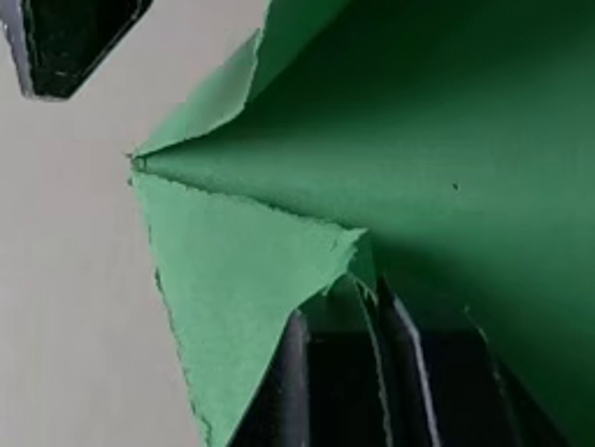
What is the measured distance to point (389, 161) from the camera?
0.120m

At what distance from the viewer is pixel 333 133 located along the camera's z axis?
126mm

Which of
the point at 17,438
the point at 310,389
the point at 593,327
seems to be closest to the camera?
the point at 310,389

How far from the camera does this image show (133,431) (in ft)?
0.437

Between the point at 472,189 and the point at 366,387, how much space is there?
0.047 meters

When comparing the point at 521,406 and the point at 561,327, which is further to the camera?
the point at 561,327

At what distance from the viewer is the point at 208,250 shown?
0.430 feet

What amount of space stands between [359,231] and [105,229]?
0.181ft

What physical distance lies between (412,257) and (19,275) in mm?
86

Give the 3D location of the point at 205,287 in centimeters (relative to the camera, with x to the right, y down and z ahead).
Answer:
(-1.3, 0.9, 12.9)

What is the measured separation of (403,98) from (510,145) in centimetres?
1.7

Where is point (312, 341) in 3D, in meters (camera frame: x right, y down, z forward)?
(0.001, 0.010, 0.076)

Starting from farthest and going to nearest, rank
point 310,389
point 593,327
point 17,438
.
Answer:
point 17,438 → point 593,327 → point 310,389

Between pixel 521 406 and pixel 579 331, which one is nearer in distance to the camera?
pixel 521 406

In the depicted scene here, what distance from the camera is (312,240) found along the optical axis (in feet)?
0.385

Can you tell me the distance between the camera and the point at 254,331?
0.118 metres

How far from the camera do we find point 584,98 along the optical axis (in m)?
0.110

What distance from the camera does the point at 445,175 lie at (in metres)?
0.115

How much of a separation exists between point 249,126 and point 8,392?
6.5cm

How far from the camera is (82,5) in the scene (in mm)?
112

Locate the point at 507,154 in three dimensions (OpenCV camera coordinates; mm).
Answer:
(26, -8, 112)

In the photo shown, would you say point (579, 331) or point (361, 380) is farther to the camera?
point (579, 331)

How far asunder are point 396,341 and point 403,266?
3.5cm
